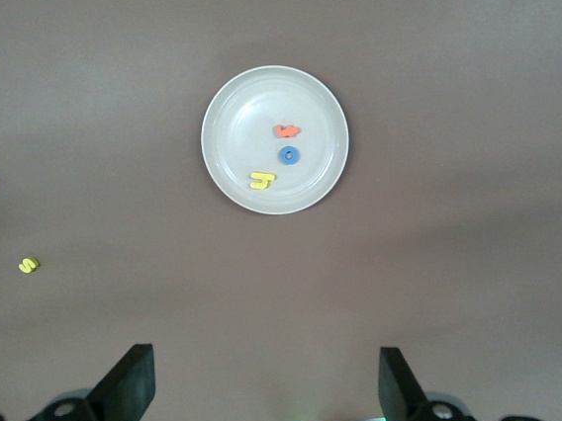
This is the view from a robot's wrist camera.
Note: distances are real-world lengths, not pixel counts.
Between point <449, 42> and point <347, 210>, the distance is 0.262 m.
Between point <255, 401> and point <317, 61>, the one more in the foreground is point <317, 61>.
Seen from the camera, point <509, 354> lies at a depth of 0.604 m.
The camera depth at point <449, 42> is 0.496 m.
